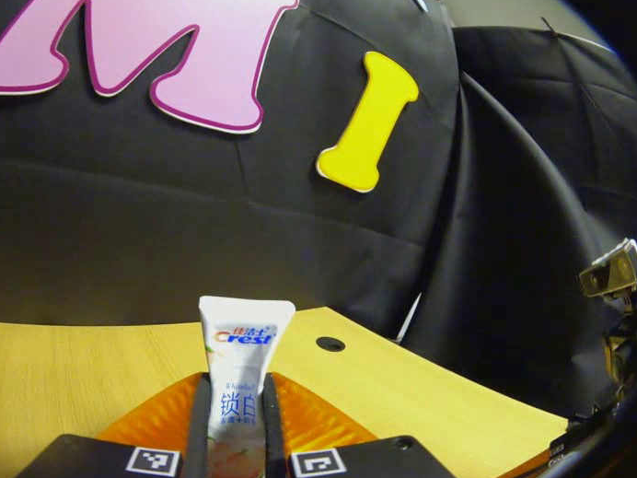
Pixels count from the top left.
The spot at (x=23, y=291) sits 22 cm from the camera.
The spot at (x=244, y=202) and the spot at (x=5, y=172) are 31 cm apart.
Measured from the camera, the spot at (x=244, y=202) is 39 cm away.
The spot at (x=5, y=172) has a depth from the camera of 17 cm.
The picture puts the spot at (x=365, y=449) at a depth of 7 cm.
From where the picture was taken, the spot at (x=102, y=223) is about 27 cm away.
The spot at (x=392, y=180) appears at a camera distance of 60 cm.
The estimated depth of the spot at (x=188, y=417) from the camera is 8 cm.
